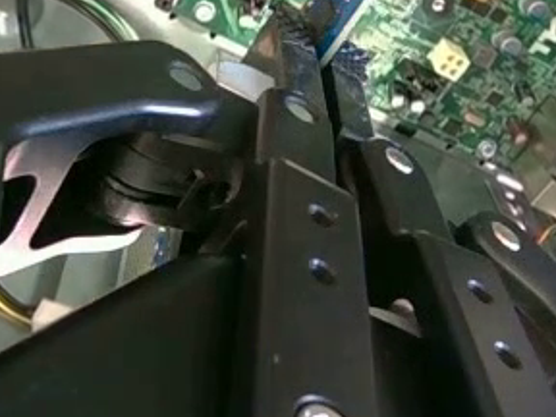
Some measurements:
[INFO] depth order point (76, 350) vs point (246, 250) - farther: Point (246, 250).
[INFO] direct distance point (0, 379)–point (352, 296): 3.7 cm.
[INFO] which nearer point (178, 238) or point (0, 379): Point (0, 379).
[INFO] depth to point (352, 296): 8.4 cm.
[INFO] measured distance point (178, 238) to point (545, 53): 22.8 cm.
